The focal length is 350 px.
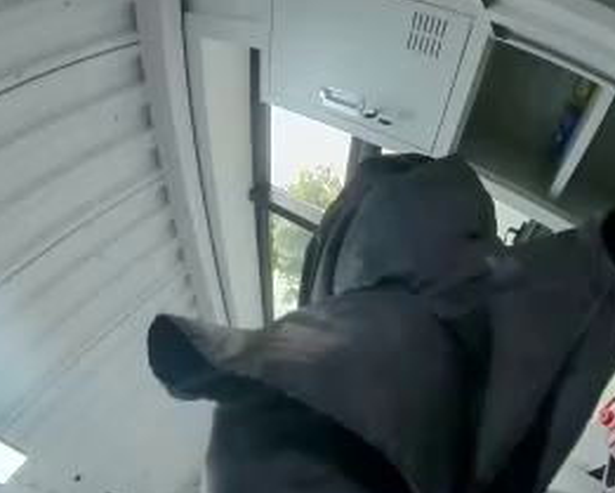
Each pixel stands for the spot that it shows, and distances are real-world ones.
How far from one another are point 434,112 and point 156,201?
186.6 cm

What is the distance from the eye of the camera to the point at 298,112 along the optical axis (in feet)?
2.74

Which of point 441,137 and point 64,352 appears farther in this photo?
point 64,352

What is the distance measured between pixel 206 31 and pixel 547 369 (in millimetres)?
1726

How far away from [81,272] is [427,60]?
1988mm

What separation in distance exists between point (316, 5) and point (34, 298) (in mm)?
1884

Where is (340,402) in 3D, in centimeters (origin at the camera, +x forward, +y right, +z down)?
(7.1, 0.7, 3.3)

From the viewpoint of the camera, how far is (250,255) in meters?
2.64

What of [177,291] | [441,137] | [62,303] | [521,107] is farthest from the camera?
[177,291]

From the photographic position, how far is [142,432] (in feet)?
9.39

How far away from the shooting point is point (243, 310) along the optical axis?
2906 mm

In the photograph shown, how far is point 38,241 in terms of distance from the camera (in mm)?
1584

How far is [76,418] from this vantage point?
7.070 ft

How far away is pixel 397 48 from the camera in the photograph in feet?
2.01

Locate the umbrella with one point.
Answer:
(406, 421)

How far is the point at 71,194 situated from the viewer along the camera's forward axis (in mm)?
1649

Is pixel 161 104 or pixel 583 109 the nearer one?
pixel 583 109

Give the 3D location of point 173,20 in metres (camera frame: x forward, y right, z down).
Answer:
(1.433, -0.589, -0.978)
